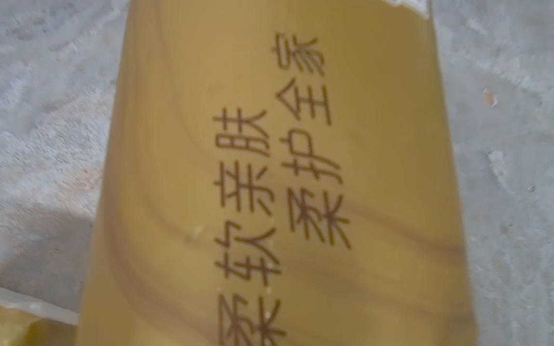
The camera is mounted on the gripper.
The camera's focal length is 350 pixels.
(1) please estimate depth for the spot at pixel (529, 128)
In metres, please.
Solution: Around 0.201 metres.
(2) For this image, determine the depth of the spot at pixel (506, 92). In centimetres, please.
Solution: Around 21.1 centimetres.
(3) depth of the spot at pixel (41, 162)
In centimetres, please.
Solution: Around 20.0 centimetres.
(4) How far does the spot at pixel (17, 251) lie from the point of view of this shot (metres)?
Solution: Around 0.177 metres.
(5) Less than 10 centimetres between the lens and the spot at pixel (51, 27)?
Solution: No.
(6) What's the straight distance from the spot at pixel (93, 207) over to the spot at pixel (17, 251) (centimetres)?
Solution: Around 4.3 centimetres.
